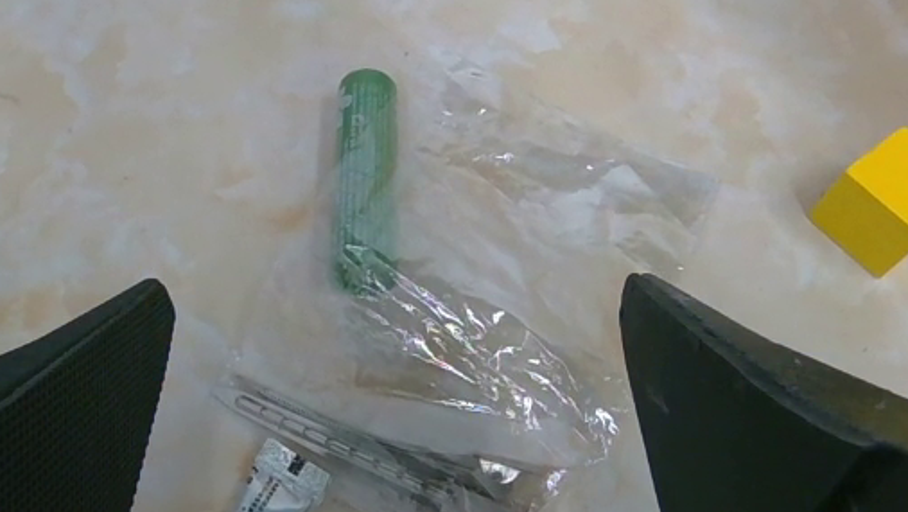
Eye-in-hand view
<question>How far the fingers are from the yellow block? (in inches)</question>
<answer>5.5</answer>
